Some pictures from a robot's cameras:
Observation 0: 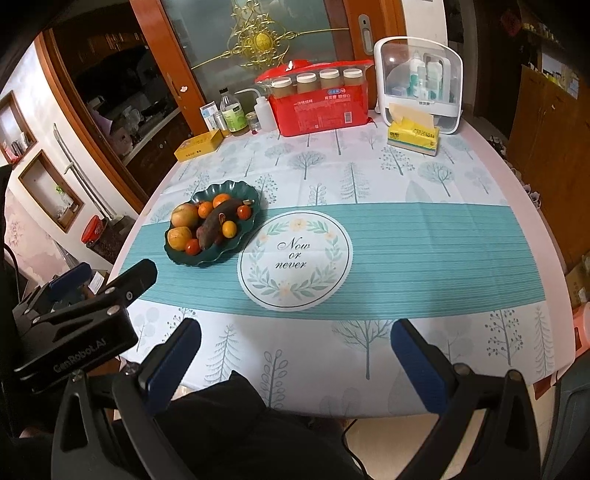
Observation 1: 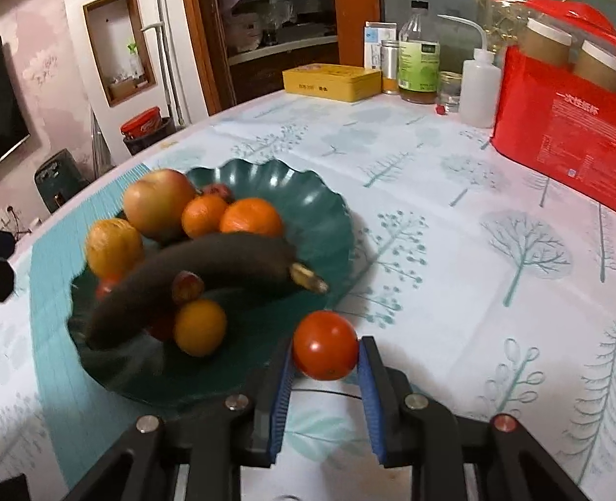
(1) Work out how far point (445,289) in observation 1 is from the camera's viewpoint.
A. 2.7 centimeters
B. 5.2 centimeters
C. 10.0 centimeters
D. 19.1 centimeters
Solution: D
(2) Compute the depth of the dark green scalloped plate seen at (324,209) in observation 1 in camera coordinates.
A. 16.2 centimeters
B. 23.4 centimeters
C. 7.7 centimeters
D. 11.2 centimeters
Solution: B
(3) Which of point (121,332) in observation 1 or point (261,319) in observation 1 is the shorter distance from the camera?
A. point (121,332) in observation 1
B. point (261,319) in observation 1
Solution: A
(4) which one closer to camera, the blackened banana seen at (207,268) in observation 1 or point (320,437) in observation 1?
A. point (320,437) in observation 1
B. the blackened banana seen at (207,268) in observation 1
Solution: A
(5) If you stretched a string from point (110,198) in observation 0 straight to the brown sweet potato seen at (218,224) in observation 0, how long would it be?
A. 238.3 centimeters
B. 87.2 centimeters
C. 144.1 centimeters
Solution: C
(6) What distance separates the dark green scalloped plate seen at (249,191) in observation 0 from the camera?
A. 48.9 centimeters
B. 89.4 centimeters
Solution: A
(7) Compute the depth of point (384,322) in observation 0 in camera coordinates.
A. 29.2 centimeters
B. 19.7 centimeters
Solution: A
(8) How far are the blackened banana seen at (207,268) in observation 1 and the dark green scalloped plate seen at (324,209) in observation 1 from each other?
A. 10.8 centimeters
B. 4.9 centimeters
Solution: A
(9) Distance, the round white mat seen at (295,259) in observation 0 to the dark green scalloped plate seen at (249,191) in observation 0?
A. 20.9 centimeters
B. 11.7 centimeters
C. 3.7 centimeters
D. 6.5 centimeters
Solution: A
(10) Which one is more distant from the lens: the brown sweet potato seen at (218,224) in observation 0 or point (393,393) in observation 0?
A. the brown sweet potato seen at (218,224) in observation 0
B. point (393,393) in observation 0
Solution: A
